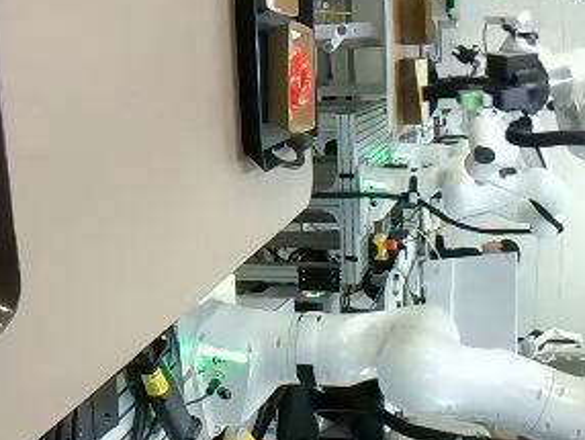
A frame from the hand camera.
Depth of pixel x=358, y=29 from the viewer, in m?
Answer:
About 2.585 meters.
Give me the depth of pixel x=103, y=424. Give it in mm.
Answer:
About 848 millimeters.
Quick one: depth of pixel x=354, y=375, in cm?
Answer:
About 110.6 centimeters.
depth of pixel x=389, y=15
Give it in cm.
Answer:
About 241.8 centimeters.
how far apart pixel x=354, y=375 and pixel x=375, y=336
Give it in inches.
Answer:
About 2.7 inches.
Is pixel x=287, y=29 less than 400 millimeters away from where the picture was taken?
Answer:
No.
